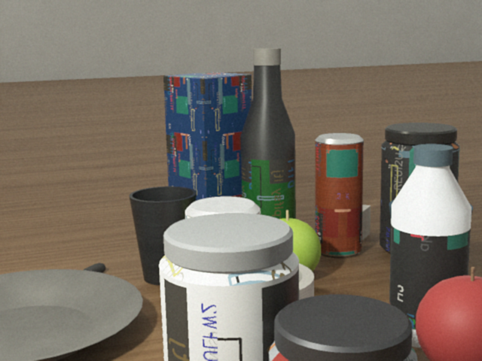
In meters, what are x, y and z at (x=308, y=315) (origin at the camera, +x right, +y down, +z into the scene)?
(0.036, 0.072, 0.377)

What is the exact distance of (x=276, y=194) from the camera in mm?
768

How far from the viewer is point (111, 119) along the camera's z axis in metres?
2.006

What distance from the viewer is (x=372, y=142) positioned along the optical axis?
153.1 centimetres

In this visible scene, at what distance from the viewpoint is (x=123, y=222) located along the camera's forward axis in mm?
953

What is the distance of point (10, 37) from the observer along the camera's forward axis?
11.184 ft

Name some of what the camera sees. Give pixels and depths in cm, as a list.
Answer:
- jar [225,286]: 38.7 cm

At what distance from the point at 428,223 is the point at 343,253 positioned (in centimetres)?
24.4

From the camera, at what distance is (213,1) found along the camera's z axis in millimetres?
3679

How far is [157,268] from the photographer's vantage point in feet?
2.350

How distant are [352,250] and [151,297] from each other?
23.5 cm

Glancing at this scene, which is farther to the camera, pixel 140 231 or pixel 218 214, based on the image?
pixel 140 231

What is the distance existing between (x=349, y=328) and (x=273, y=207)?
41.4 centimetres

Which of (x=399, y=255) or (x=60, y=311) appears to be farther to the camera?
(x=60, y=311)

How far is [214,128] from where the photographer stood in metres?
0.779

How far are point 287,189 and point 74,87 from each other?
8.024 feet

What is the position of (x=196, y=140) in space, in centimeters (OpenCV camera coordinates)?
(-4.9, -4.4, 78.4)

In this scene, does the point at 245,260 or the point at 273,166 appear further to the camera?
the point at 273,166
